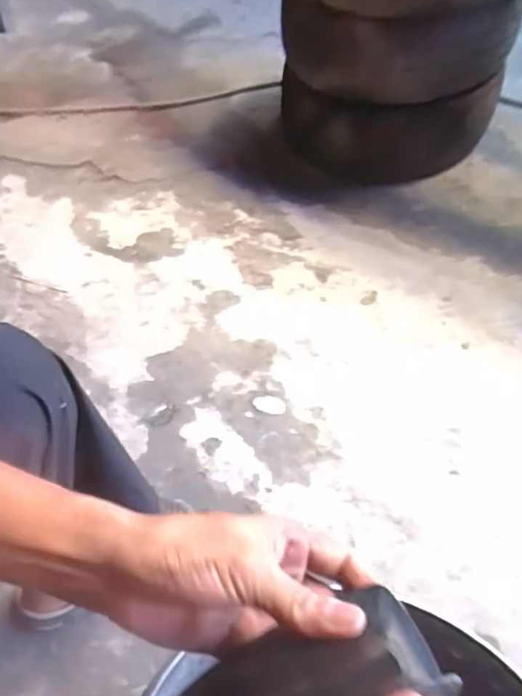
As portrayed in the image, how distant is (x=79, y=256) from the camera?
1.280m

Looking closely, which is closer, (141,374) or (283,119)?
(141,374)

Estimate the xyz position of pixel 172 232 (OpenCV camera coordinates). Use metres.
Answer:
(-0.211, -0.259, 1.360)

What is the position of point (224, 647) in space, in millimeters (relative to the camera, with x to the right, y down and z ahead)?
(-20, 167, 292)

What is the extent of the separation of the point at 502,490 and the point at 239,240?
0.782 m

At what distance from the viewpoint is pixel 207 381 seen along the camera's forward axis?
104.3cm

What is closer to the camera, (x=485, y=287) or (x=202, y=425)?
(x=202, y=425)

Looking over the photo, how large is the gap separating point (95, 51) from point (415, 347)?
157.2cm

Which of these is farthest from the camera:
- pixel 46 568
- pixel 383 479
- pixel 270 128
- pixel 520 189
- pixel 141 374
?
pixel 270 128

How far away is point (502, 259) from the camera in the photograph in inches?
53.49

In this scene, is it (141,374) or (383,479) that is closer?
(383,479)

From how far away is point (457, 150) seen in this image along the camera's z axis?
1530 mm

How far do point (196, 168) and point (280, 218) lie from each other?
1.046ft

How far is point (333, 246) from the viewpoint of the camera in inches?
53.59

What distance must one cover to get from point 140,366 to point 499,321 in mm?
726

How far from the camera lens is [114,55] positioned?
199.5 cm

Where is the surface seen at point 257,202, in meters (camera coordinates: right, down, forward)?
(-0.017, -0.349, 1.488)

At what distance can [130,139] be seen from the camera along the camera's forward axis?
160.8 centimetres

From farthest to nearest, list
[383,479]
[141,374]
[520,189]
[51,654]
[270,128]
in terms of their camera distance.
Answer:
[270,128]
[520,189]
[141,374]
[383,479]
[51,654]

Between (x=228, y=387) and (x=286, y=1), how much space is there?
0.921 m

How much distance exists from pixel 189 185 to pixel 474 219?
69.0 cm

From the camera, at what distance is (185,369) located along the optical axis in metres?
1.062

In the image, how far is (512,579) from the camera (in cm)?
82.1
